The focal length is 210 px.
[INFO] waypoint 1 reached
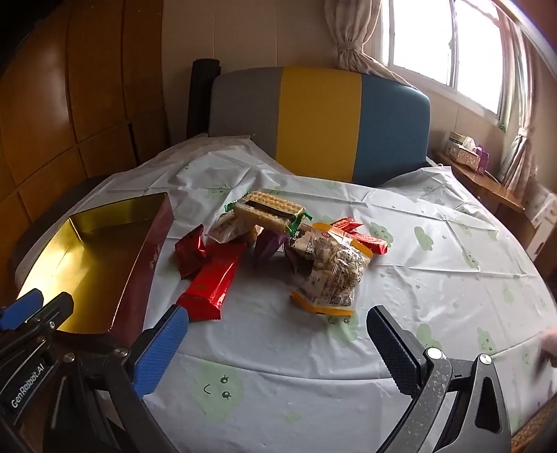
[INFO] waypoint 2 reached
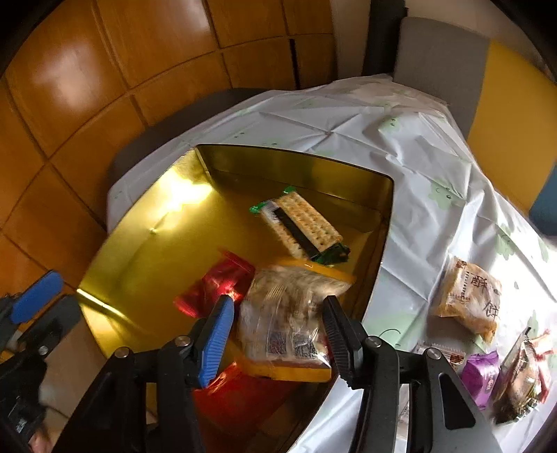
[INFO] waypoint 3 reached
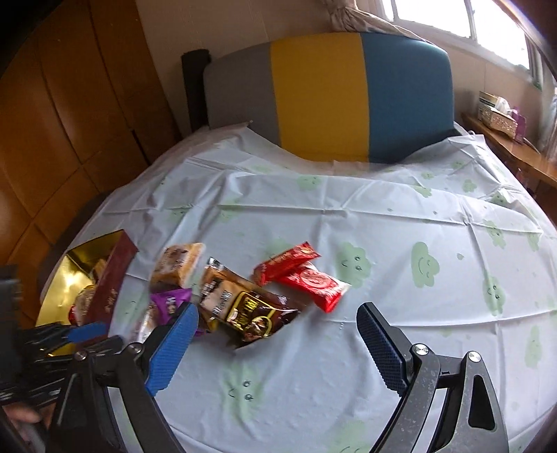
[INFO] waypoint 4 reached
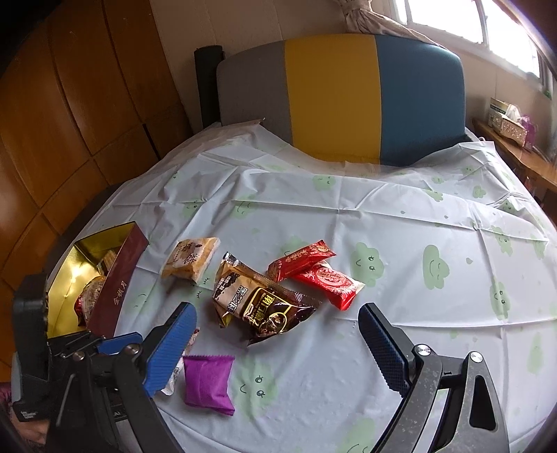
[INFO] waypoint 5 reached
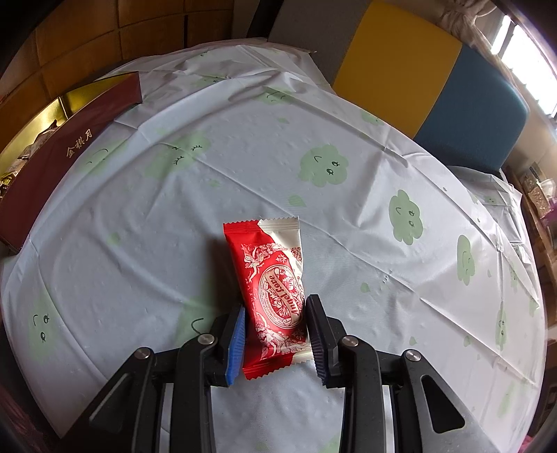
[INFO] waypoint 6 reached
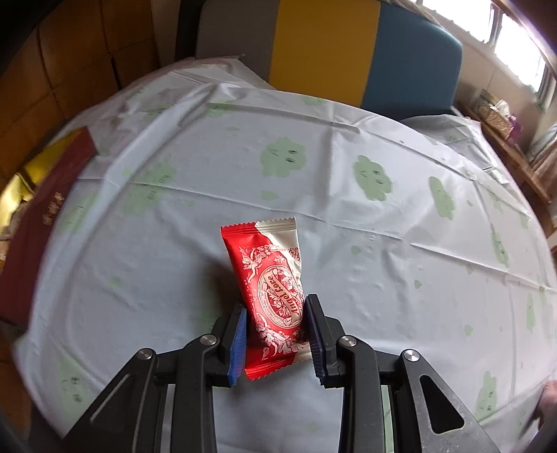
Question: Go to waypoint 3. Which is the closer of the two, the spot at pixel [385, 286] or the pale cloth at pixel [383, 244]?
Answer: The spot at pixel [385, 286].

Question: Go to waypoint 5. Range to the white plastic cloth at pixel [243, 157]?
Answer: About 17.3 centimetres.

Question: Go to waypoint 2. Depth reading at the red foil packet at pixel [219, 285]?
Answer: About 17.0 centimetres.

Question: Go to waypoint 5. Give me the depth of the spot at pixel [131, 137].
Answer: About 17.0 centimetres.

